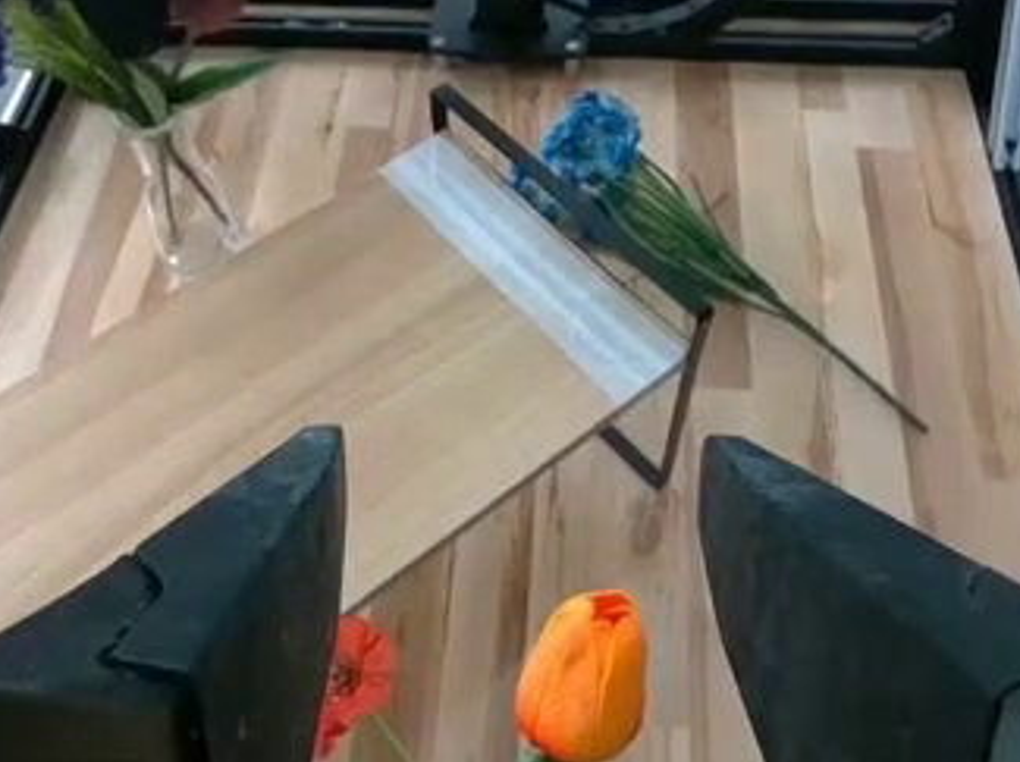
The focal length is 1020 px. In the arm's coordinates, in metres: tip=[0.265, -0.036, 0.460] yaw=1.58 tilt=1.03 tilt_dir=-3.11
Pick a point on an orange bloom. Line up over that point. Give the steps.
Orange bloom: pixel (582, 691)
Going straight down, the gripper lands: below the image
Gap right in the image ~ 0.017 m
Gap up in the image ~ 0.032 m
Image right, in the arm's axes = (cos(yaw), sin(yaw)) = (cos(1.58), sin(1.58)) = (-0.009, 1.000)
Image up, in the arm's axes = (-sin(yaw), cos(yaw)) = (-1.000, -0.009)
Move = gap right * image right + gap up * image up = 0.017 * (-0.009, 1.000) + 0.032 * (-1.000, -0.009) = (-0.032, 0.017) m
Goal = tip + move = (0.265, -0.036) + (-0.032, 0.017) = (0.233, -0.019) m
Length of the move = sqrt((-0.032)**2 + 0.017**2) = 0.036 m
Already lined up (within 0.02 m)? 0.036 >= 0.02, so no
